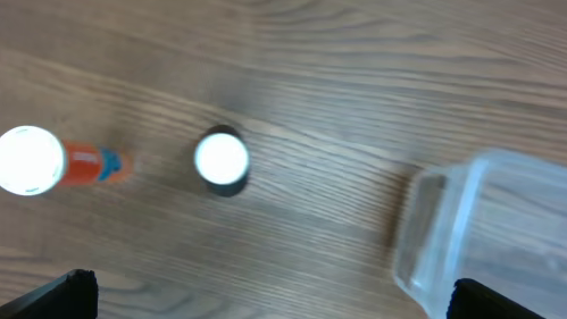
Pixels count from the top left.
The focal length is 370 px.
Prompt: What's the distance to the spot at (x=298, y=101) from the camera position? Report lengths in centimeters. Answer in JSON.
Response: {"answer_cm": 33.0}

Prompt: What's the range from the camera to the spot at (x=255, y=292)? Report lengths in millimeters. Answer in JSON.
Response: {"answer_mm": 318}

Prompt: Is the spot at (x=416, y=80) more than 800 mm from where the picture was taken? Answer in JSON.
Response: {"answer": false}

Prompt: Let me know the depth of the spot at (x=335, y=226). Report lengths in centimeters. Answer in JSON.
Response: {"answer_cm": 32.9}

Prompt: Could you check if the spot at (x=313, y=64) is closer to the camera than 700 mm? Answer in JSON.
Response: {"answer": true}

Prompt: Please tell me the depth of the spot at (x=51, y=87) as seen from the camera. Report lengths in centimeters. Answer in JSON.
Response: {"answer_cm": 30.5}

